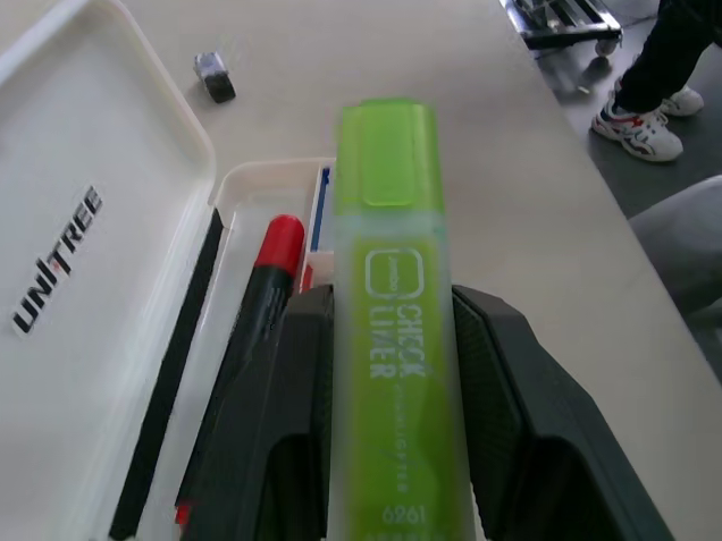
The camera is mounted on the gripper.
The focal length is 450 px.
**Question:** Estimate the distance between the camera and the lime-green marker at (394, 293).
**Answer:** 88 mm

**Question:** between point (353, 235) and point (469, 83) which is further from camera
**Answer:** point (469, 83)

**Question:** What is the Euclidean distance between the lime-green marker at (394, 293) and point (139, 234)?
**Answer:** 119 mm

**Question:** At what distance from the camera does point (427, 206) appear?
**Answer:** 98 mm

